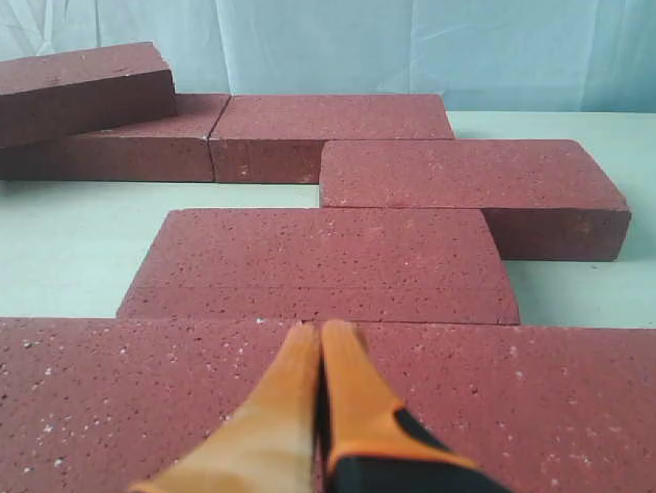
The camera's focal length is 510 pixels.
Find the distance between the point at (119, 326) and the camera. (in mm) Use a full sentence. From where the picture was taken, the point at (119, 326) is about 293 mm away.
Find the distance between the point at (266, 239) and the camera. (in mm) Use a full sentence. From where the picture was taken, the point at (266, 239) is about 357 mm away.
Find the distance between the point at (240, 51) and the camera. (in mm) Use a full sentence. From where the picture was taken, the point at (240, 51) is about 668 mm away.
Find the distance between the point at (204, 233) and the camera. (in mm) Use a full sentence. From where the picture was taken, the point at (204, 233) is about 364 mm away.
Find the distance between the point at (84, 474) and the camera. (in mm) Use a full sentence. From where the picture was taken, the point at (84, 474) is about 225 mm away.
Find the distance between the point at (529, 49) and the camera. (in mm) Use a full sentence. From where the picture was taken, the point at (529, 49) is about 632 mm away.
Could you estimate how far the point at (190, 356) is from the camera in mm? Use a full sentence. In this image, the depth of the point at (190, 356) is roughly 275 mm.
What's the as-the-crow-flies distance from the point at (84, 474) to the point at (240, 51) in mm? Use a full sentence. As the crow flies, the point at (84, 474) to the point at (240, 51) is 567 mm.
